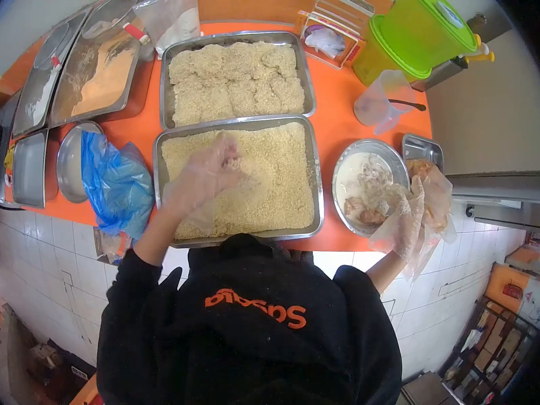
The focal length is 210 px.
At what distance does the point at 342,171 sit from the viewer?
1.618 feet

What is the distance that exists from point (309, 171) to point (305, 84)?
0.229m

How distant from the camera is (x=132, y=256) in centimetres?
30.9

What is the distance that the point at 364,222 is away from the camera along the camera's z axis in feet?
1.643

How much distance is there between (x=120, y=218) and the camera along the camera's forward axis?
37.4cm

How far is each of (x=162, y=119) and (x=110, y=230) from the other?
0.291 meters

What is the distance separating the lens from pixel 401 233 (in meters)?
0.355

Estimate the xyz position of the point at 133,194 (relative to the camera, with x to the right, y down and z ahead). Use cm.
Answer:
(-32.5, -1.9, 42.0)

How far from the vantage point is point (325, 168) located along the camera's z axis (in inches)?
21.70

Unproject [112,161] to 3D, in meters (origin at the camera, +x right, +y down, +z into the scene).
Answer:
(-0.338, -0.090, 0.349)

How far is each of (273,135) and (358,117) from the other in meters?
0.247

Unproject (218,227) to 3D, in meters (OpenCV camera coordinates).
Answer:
(-0.117, 0.058, 0.468)

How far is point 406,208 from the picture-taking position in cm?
35.4

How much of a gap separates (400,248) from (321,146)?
0.331m

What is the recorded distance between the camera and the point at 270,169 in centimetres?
48.7

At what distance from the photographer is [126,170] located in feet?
1.233

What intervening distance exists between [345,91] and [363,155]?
200mm

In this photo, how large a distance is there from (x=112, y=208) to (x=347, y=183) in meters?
0.559
